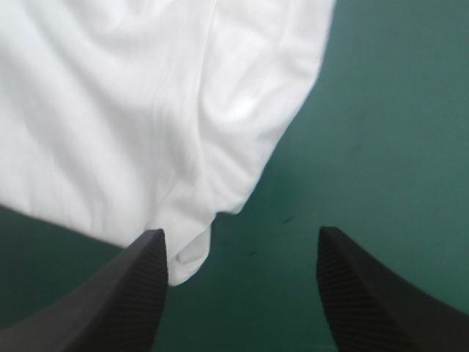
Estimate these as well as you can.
Question: How far forward must the end effector still travel before its fingertips come level with the cloth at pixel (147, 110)?
[1] 28.0 cm [2] 18.6 cm [3] 12.3 cm [4] 42.1 cm
Answer: [3] 12.3 cm

Question: how far left or right do the fingers have to go to be in line with the cloth
[1] left: 5.6 cm [2] right: 5.6 cm
Answer: [1] left: 5.6 cm

Question: Per the end effector's camera, does it need to go up or down to point at the cloth?
[1] up [2] down
Answer: [1] up

